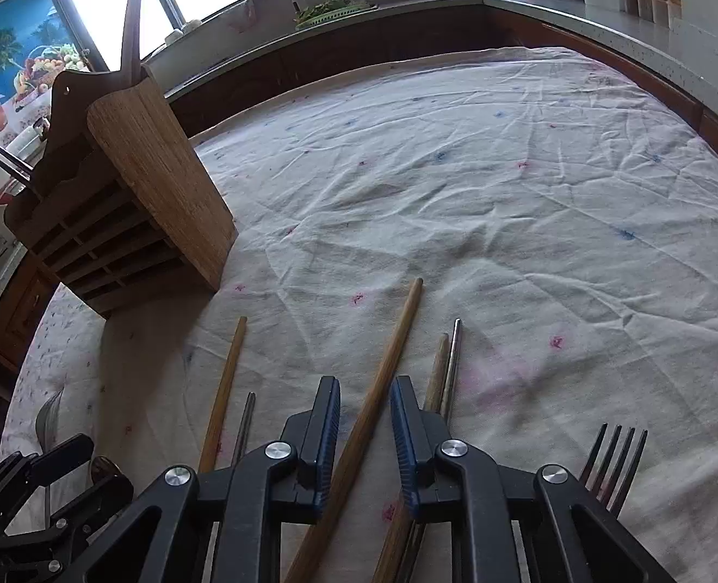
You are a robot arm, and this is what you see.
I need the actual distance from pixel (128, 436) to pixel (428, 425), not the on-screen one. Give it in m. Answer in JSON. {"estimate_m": 0.172}
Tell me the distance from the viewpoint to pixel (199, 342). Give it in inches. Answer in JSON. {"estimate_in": 6.9}
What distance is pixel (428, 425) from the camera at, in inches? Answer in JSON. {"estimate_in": 3.4}
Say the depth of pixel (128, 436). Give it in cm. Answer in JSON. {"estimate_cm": 14.8}
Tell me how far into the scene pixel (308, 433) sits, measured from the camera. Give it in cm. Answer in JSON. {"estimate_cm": 8.4}
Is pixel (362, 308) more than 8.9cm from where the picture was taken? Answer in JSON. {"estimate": true}
